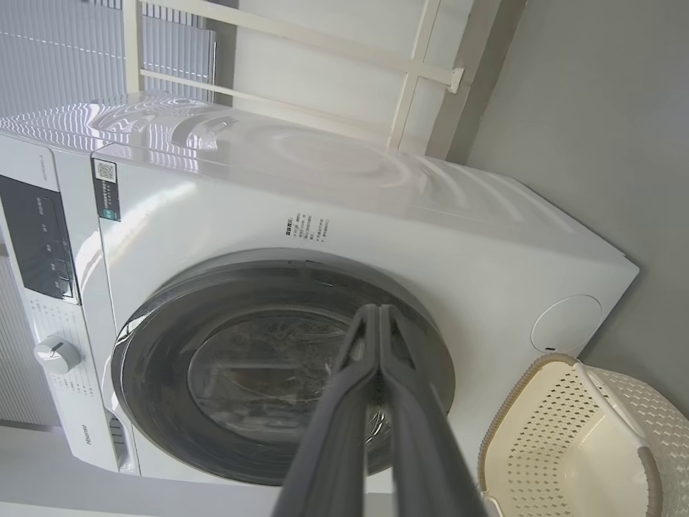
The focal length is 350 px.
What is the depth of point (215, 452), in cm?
53.6
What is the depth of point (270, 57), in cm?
97.3
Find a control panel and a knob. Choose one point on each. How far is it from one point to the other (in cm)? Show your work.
Control panel: pixel (41, 243), depth ≈ 38.2 cm
Knob: pixel (57, 354), depth ≈ 44.4 cm
Gap in the image plane ≈ 14.6 cm
Depth gap = 44.4 − 38.2 = 6.2 cm
Total distance = √(gap in the image plane² + depth gap²) = √(14.6² + 6.2²) = 15.9 cm
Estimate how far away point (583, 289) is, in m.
0.454
